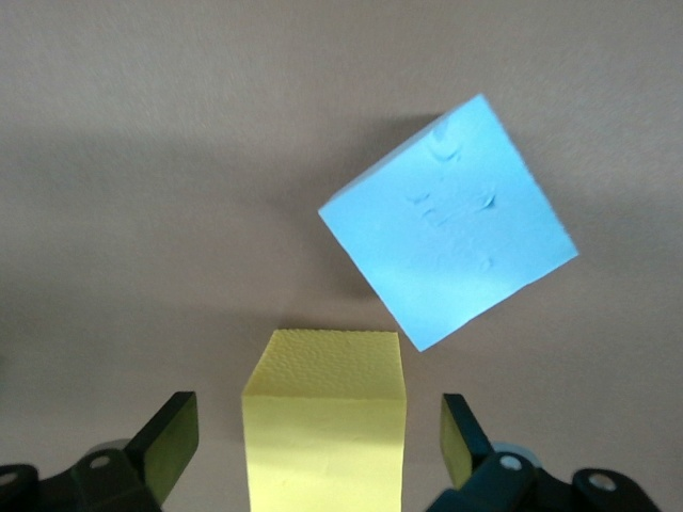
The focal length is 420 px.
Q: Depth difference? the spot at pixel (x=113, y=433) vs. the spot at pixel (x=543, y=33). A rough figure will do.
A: 0.06 m
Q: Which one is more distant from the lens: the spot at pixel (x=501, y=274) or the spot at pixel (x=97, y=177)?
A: the spot at pixel (x=97, y=177)
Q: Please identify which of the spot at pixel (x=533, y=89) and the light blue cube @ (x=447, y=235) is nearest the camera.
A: the light blue cube @ (x=447, y=235)
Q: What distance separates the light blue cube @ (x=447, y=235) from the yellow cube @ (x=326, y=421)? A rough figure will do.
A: 0.08 m
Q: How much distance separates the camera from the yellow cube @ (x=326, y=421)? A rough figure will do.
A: 0.15 m
